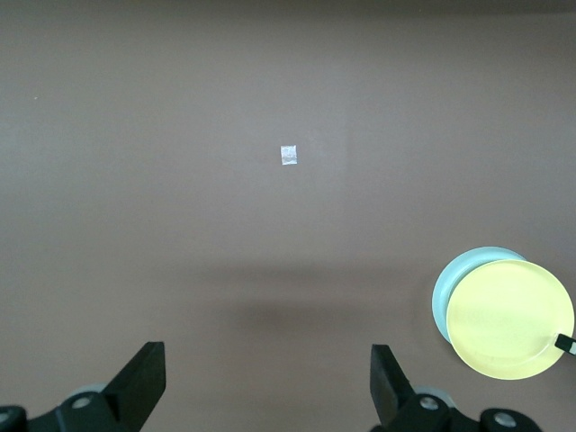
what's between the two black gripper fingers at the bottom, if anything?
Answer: nothing
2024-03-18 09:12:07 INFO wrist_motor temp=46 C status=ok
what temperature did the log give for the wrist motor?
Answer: the log gave the wrist motor temperature as 46 c.
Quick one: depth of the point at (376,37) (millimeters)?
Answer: 531 mm
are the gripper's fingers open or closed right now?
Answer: open
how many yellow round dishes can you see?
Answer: just one
